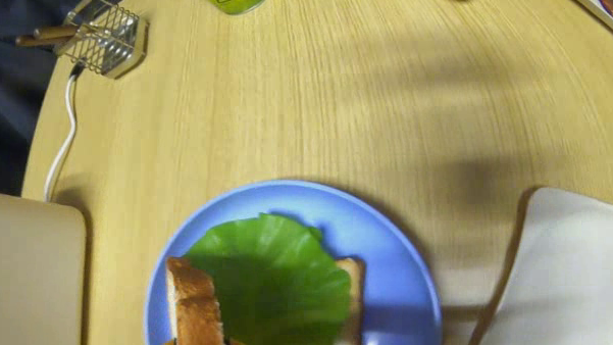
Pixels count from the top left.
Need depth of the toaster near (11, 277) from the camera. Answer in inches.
Maybe 8.2 in.
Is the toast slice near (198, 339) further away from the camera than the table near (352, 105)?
no
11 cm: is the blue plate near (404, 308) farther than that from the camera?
yes
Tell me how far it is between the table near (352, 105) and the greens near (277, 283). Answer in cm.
approx 14.6 cm
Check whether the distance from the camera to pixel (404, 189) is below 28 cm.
yes
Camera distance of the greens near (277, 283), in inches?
Approximately 7.3 in.
